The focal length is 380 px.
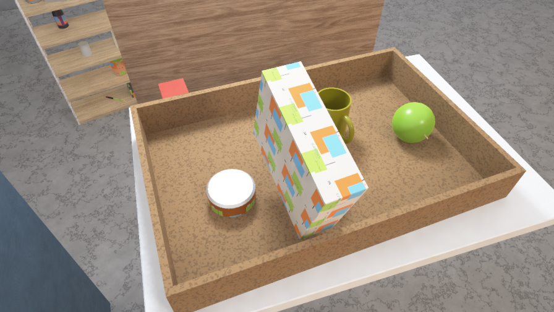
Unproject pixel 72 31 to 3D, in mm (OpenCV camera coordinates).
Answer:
(-1008, -610, 1868)

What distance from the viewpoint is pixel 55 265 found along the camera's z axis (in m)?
1.06

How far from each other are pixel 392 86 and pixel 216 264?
58.4cm

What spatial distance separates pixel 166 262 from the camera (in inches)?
20.48

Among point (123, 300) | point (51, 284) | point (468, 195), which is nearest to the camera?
point (468, 195)

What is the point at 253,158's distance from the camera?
0.75 metres

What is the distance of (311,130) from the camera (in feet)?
1.55

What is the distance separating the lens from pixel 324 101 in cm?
76.8

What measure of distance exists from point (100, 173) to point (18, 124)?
2.196 ft

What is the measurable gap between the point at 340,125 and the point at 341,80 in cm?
18.8

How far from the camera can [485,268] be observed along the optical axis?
1.58 metres

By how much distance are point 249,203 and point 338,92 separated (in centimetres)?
28.6

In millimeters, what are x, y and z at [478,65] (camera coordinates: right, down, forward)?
(1362, -607, 2562)

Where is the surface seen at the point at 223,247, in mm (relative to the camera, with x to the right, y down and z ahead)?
(-87, 148, 616)

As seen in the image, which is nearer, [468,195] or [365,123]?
[468,195]

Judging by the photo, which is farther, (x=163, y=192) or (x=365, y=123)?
(x=365, y=123)

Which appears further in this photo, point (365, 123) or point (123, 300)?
point (123, 300)

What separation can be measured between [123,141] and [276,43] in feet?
4.21

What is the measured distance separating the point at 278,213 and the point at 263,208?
28 millimetres

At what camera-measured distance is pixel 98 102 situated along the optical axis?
225.1 centimetres

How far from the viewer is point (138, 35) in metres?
0.97

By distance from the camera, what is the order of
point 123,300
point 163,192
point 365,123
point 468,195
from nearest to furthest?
point 468,195 < point 163,192 < point 365,123 < point 123,300

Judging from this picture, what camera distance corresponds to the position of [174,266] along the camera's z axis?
593 millimetres
